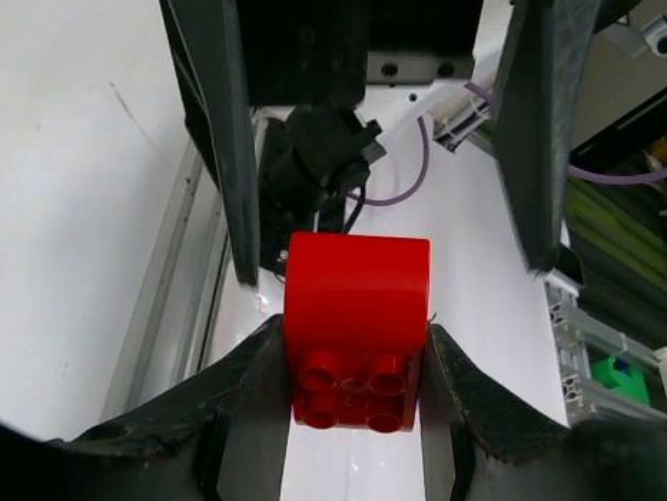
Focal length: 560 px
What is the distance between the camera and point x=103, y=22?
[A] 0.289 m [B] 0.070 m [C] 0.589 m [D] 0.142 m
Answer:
[C]
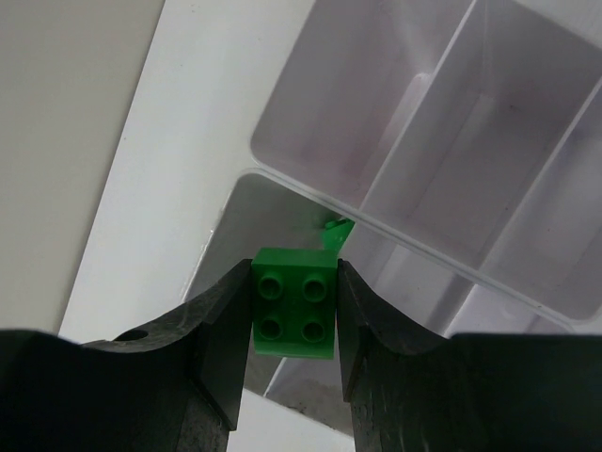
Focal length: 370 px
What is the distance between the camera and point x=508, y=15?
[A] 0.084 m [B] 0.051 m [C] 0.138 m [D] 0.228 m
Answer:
[C]
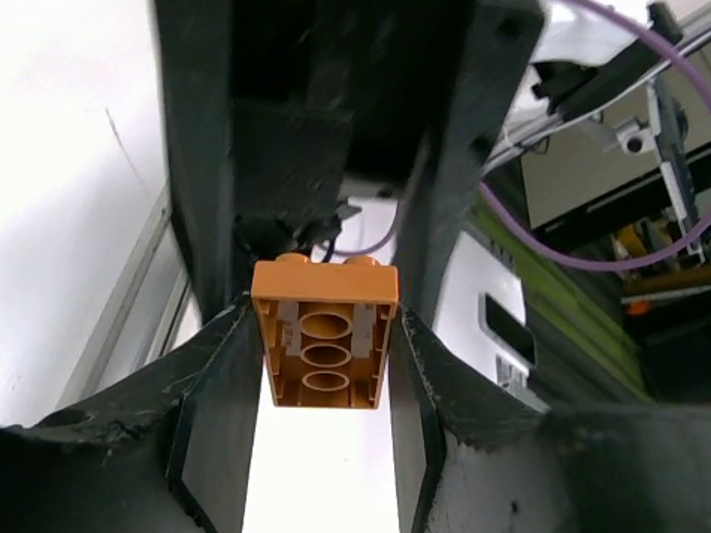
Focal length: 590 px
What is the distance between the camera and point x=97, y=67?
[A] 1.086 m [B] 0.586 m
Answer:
[B]
